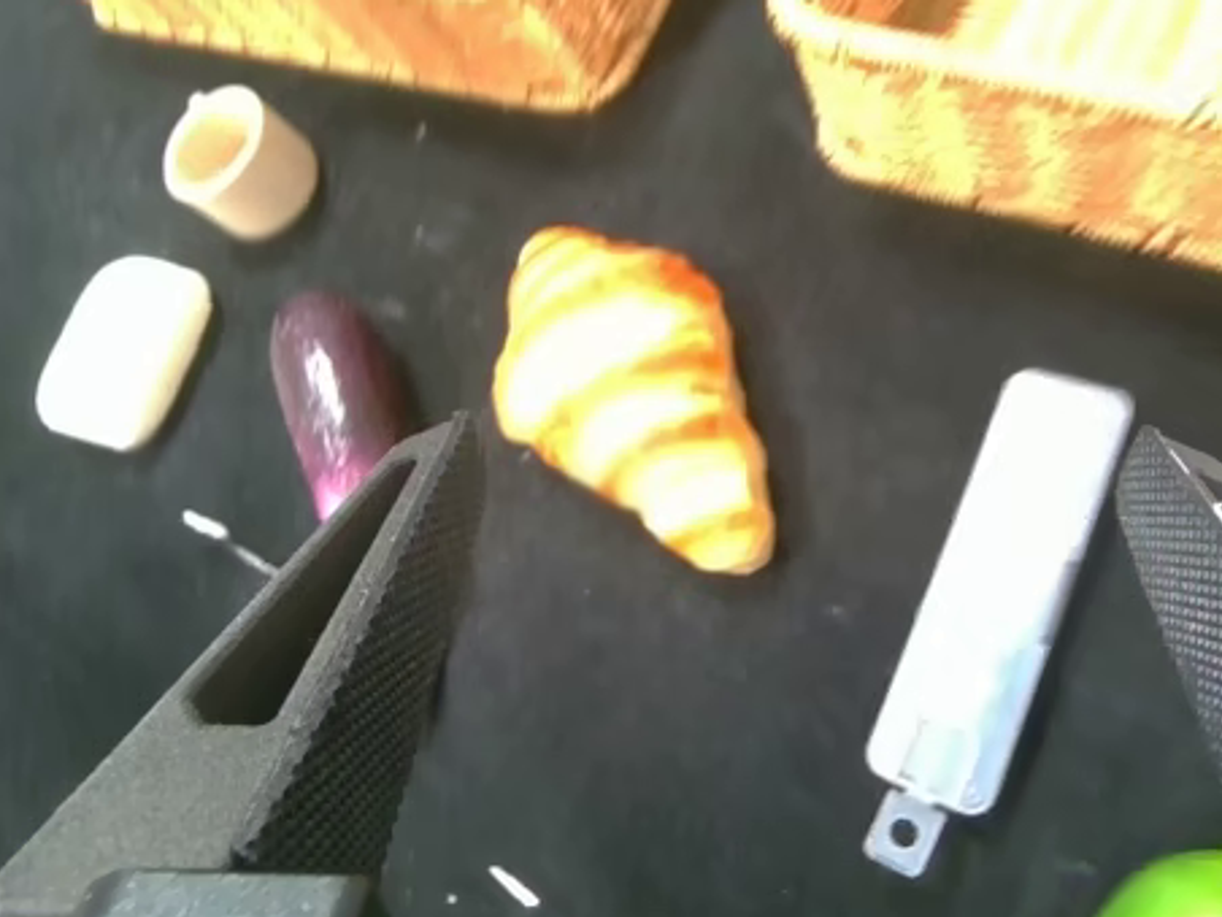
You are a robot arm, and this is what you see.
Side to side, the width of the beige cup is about 6.9 centimetres.
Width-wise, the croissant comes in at 7.6 centimetres.
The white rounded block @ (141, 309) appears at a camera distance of 39.8 centimetres.
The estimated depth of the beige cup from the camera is 38.0 centimetres.
